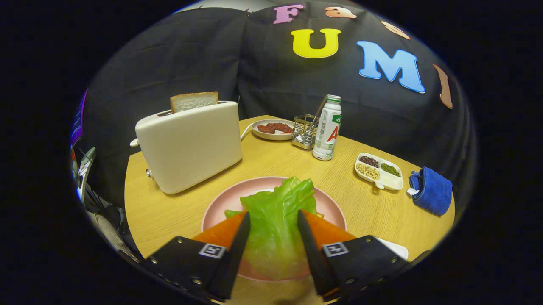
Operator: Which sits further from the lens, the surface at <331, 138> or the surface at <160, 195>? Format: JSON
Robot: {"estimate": "surface at <331, 138>"}
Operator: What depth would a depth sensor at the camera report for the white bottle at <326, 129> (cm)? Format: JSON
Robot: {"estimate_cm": 35.0}
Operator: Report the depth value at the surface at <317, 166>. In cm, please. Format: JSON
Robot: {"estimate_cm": 36.6}
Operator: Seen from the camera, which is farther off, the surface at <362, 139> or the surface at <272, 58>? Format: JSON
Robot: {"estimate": "surface at <272, 58>"}
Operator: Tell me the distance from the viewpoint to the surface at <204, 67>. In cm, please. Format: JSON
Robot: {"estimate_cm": 68.6}
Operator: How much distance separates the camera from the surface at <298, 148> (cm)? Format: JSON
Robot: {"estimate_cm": 46.2}
